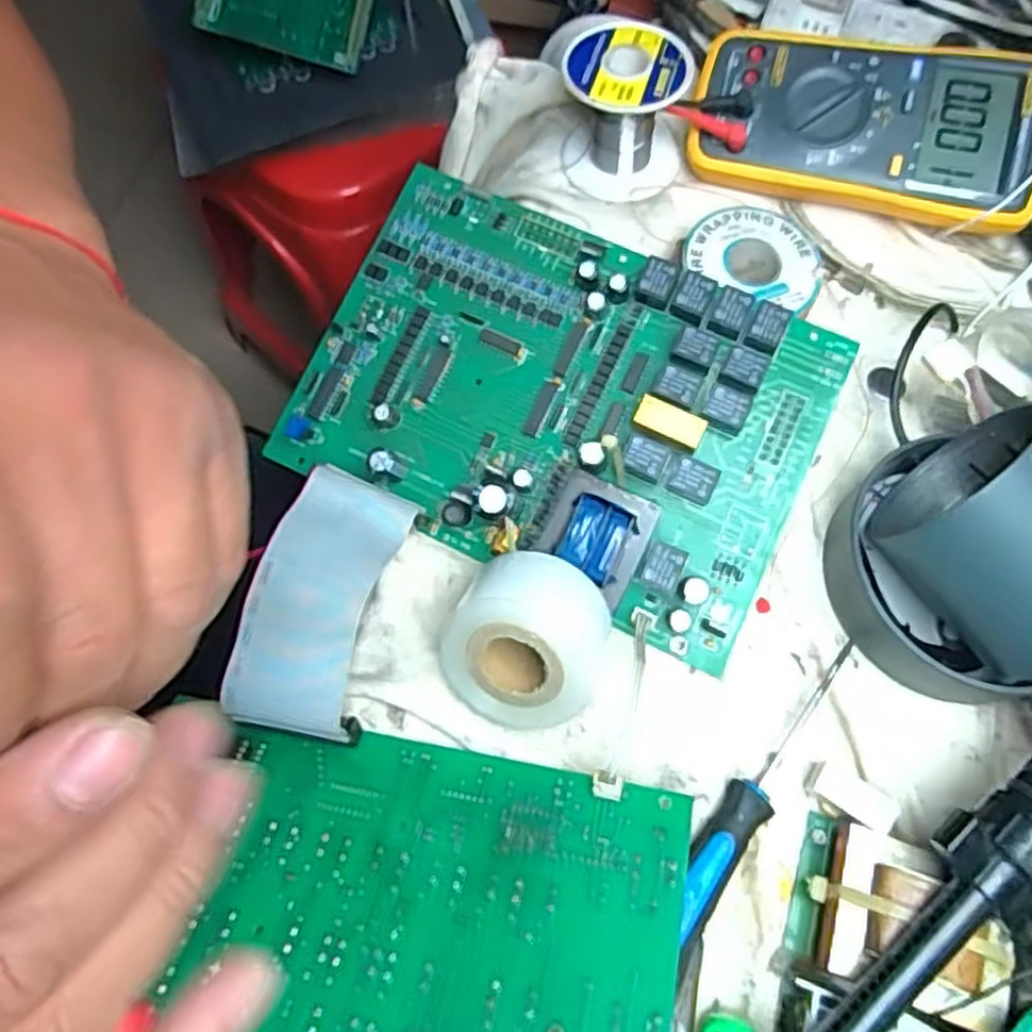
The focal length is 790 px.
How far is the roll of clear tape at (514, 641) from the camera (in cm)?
30.7
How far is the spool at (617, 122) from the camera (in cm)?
41.7
